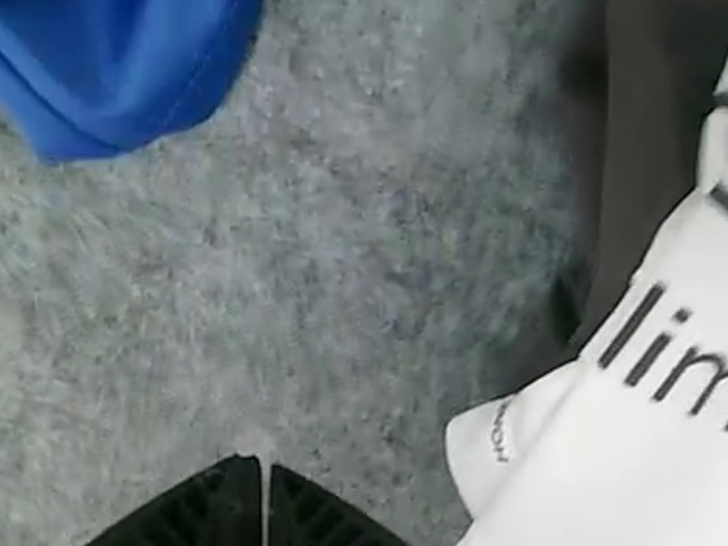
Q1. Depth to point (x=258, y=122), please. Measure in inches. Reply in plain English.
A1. Relative to the camera, point (x=258, y=122) sits at a depth of 8.1 inches.

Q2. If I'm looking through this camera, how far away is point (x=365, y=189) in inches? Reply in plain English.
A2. Measured from the camera, point (x=365, y=189) is 8.4 inches away.

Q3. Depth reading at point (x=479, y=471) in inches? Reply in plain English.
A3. Judging by eye, point (x=479, y=471) is 7.6 inches from the camera.

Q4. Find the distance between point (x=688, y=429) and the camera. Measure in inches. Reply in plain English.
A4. From where the picture was taken, point (x=688, y=429) is about 6.5 inches away.

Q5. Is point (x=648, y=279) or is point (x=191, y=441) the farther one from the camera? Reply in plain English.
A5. Between point (x=648, y=279) and point (x=191, y=441), the more distant from the lens is point (x=191, y=441).

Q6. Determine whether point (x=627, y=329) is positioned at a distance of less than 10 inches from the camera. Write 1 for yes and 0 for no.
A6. 1

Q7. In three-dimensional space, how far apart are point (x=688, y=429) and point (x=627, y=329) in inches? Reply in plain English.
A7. The straight-line distance between point (x=688, y=429) and point (x=627, y=329) is 0.9 inches.

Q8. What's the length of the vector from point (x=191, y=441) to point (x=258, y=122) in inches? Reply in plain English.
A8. Taking depth into account, point (x=191, y=441) and point (x=258, y=122) are 3.5 inches apart.

